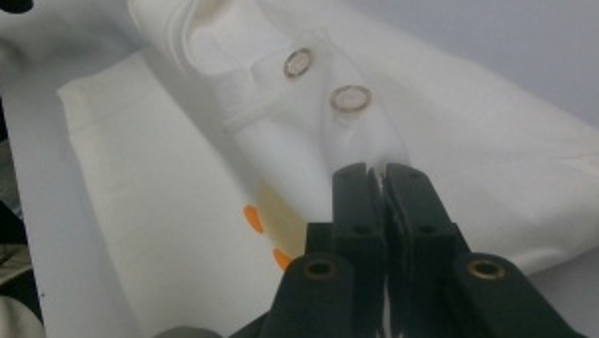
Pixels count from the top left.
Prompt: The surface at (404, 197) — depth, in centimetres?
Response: 8.7 centimetres.

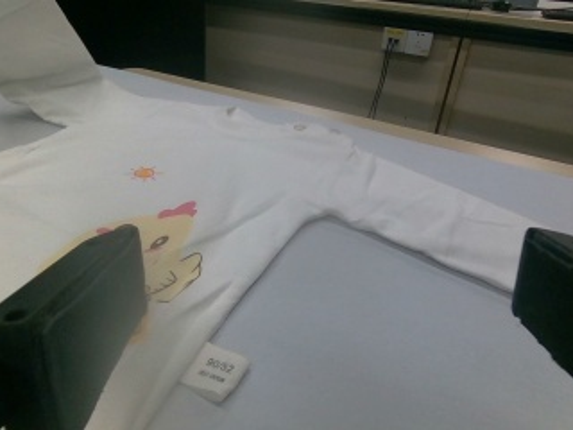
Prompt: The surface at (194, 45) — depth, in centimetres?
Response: 132.8 centimetres.

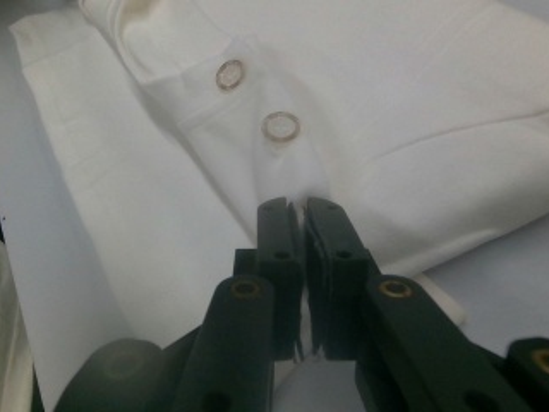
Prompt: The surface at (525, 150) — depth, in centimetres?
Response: 9.2 centimetres.

